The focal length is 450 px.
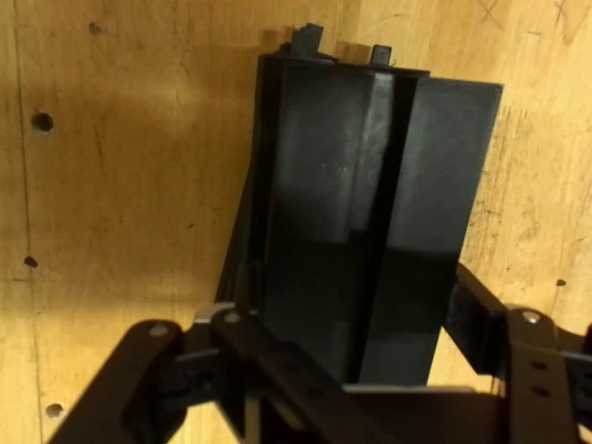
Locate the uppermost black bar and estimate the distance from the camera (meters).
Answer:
[327, 185], 0.140 meters

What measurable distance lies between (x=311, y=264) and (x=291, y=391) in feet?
0.209

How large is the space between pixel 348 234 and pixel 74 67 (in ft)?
0.488

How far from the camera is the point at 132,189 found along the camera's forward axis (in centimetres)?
22.2

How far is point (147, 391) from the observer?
92 mm

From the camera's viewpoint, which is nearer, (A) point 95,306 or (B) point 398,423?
(B) point 398,423

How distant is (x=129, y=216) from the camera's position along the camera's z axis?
0.225 meters

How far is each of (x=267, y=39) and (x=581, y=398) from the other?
18.3 cm

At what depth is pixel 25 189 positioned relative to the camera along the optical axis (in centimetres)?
21.1

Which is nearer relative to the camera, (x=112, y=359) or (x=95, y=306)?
(x=112, y=359)

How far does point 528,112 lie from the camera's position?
0.825 feet

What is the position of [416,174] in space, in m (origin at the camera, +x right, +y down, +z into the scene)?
(0.036, -0.014, 0.140)

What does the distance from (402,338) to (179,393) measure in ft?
0.266

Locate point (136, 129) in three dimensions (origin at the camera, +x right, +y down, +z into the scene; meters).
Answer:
(-0.077, -0.044, 0.214)

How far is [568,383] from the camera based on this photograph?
0.307 feet

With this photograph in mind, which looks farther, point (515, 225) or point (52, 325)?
point (515, 225)

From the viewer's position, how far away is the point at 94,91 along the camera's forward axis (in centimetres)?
20.5

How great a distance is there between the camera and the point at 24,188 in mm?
211
